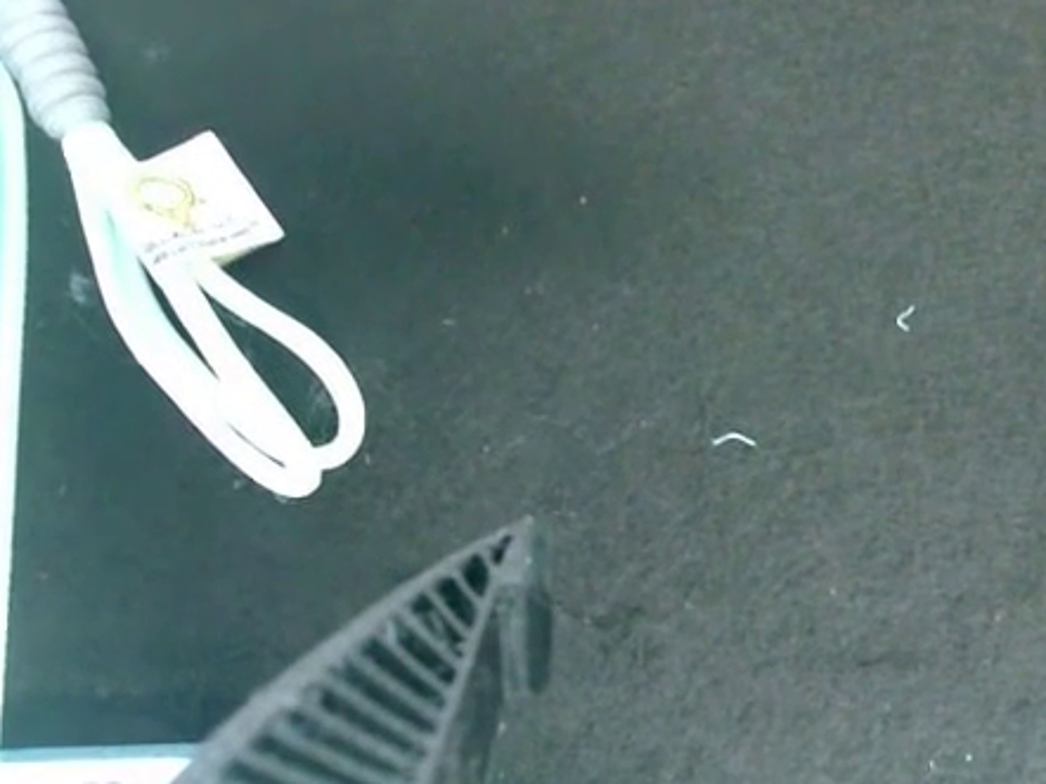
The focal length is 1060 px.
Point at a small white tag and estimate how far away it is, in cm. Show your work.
Position in the image: (192, 202)
Edges: (140, 250), (243, 178)
Span in the image = √((243 − 140)² + (250 − 178)²) = 126 px
Actual span ≈ 2.8 cm
Distance = focal length × actual span / span in the image = 1060 × 2.8 / 126 = 23.6 cm
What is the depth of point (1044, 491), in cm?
23.5
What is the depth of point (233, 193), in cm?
24.6
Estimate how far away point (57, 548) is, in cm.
23.9
